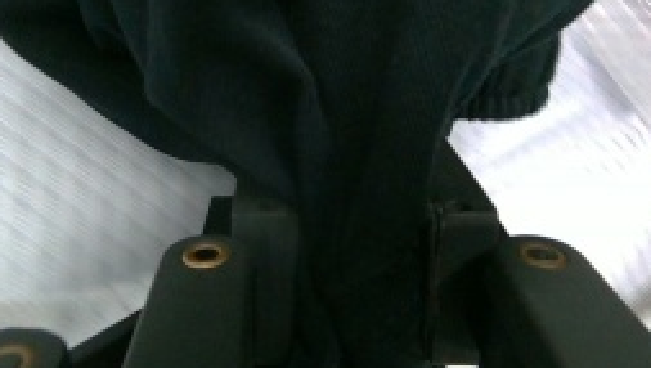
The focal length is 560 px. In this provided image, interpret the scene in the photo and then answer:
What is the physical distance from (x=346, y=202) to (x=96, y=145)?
0.09 metres

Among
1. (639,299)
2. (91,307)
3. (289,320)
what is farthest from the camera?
(639,299)

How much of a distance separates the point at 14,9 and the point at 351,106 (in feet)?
0.27

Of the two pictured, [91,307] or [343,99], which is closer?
[343,99]

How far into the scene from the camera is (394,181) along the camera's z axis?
0.250 feet

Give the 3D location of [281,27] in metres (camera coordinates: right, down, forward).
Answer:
(-0.006, -0.021, 0.071)

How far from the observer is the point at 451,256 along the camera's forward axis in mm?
78

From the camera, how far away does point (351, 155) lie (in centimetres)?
7.5

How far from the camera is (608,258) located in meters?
0.18

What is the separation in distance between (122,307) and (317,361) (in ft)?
0.23

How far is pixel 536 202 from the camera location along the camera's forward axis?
0.18 metres

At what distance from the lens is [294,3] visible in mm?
70

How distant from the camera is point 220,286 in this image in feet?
0.22

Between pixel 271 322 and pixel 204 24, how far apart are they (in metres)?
0.04

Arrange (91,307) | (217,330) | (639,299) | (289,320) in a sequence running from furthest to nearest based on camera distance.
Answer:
(639,299) → (91,307) → (289,320) → (217,330)

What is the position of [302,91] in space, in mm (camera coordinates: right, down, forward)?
(-3, -12, 73)

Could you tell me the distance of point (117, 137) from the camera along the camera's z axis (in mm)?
140

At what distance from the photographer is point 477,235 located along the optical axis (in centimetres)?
7.8

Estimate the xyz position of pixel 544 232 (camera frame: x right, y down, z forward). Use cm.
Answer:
(6.6, 1.5, 17.7)

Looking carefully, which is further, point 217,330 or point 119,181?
point 119,181

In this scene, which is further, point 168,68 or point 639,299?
point 639,299

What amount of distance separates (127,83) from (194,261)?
5.1cm

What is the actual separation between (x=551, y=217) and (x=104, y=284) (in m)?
0.13
